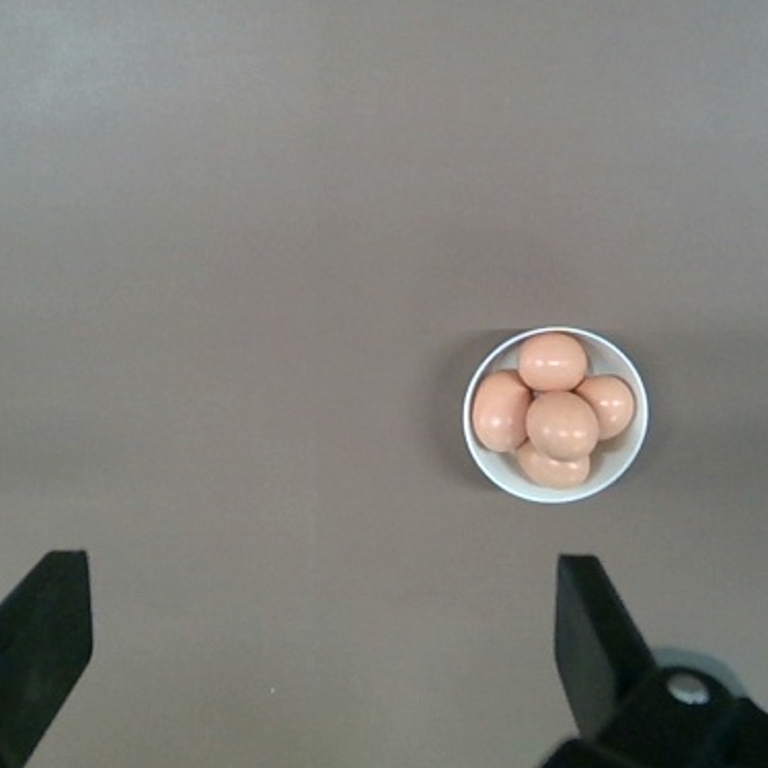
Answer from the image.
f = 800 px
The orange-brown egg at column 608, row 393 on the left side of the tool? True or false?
False
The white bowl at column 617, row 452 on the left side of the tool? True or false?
False
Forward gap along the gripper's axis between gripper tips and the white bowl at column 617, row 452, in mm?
About 345 millimeters
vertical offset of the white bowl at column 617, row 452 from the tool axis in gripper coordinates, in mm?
Down 92 millimeters
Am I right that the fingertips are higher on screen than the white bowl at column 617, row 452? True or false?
False
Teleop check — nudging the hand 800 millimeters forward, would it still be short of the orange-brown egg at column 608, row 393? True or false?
False
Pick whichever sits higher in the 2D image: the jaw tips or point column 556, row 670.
The jaw tips
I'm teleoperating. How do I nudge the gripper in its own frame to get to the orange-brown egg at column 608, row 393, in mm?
Right 159 millimeters, then down 51 millimeters, then forward 339 millimeters
